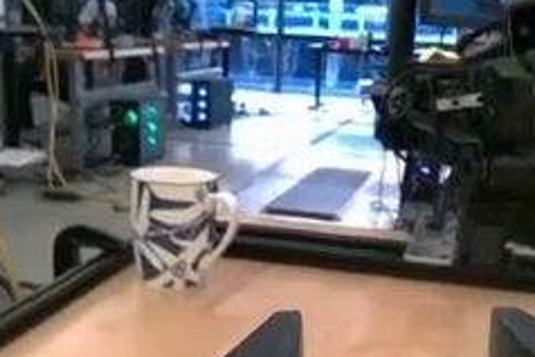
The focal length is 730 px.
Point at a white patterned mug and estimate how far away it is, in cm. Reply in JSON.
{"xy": [180, 209], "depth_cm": 66.1}
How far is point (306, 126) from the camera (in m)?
5.233
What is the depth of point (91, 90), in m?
4.293
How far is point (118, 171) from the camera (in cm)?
441.2
